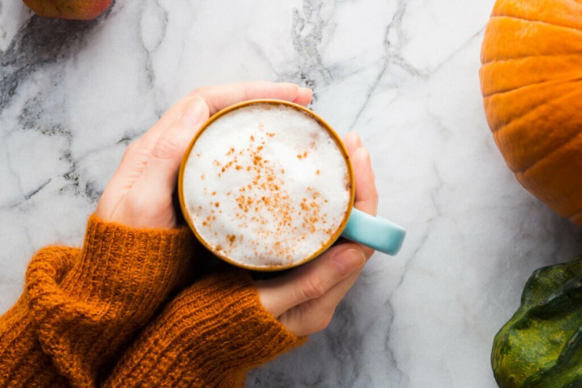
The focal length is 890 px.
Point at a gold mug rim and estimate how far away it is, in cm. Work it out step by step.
Position in the image: (324, 126)
Opposite edges: (178, 176), (354, 187)
Apparent span = sqrt((354 - 178)^2 + (187 - 176)^2) = 176 px
Real span: about 9.4 cm
Distance = focal length * real span / apparent span = 890 * 9.4 / 176 = 47.5 cm
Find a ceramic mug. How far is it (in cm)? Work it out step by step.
Position in the image: (350, 221)
Opposite edges: (187, 149), (402, 242)
Apparent span = sqrt((402 - 187)^2 + (242 - 149)^2) = 234 px
Real span: about 12.4 cm
Distance = focal length * real span / apparent span = 890 * 12.4 / 234 = 47.2 cm
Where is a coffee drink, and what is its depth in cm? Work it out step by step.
Position in the image: (266, 186)
Opposite edges: (185, 162), (349, 209)
Apparent span = sqrt((349 - 185)^2 + (209 - 162)^2) = 171 px
Real span: about 9.1 cm
Distance = focal length * real span / apparent span = 890 * 9.1 / 171 = 47.4 cm
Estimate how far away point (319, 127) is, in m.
0.471
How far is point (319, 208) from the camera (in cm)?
47.1
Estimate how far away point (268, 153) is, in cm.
47.0
